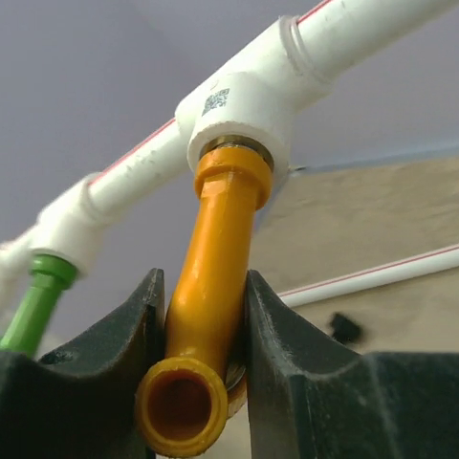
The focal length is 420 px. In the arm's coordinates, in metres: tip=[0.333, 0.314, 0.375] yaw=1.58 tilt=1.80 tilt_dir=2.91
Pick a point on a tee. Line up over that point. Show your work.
Tee: at (247, 100)
Where the gripper would land: right of the picture
Gap right in the picture ≈ 0.050 m, ignoring height (the point only appears left of the landing spot because of the viewpoint)
Gap up in the picture ≈ 0.027 m
Picture right, in the arm's axes = (cos(yaw), sin(yaw)) = (cos(1.58), sin(1.58)) = (-0.009, 1.000)
Picture up, in the arm's axes = (-sin(yaw), cos(yaw)) = (-1.000, -0.009)
Move = gap right × picture right + gap up × picture up = 0.050 × (-0.009, 1.000) + 0.027 × (-1.000, -0.009) = (-0.027, 0.050) m
Goal = tip + move = (0.333, 0.314) + (-0.027, 0.050) = (0.306, 0.364) m
Distance to move = √((-0.027)² + 0.050²) = 0.057 m
Lined up before moving (within 0.02 m)? 0.057 ≥ 0.02, so no
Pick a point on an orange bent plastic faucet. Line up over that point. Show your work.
Orange bent plastic faucet: at (210, 288)
Where the gripper would land: right of the picture
Gap right in the picture ≈ 0.016 m, ignoring height (the point only appears left of the landing spot because of the viewpoint)
Gap up in the picture ≈ -0.030 m
Picture right, in the arm's axes = (cos(yaw), sin(yaw)) = (cos(1.58), sin(1.58)) = (-0.009, 1.000)
Picture up, in the arm's axes = (-sin(yaw), cos(yaw)) = (-1.000, -0.009)
Move = gap right × picture right + gap up × picture up = 0.016 × (-0.009, 1.000) + (-0.030) × (-1.000, -0.009) = (0.030, 0.016) m
Goal = tip + move = (0.333, 0.314) + (0.030, 0.016) = (0.363, 0.330) m
Distance to move = √(0.030² + 0.016²) = 0.034 m
Lined up before moving (within 0.02 m)? 0.034 ≥ 0.02, so no
